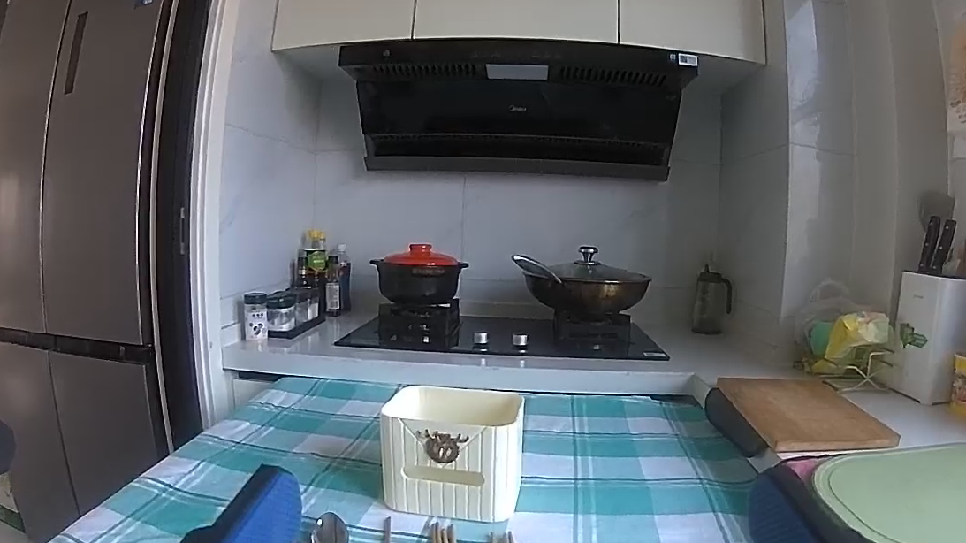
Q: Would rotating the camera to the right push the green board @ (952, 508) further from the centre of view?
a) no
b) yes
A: a)
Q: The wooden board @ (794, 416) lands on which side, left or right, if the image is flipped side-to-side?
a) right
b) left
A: b)
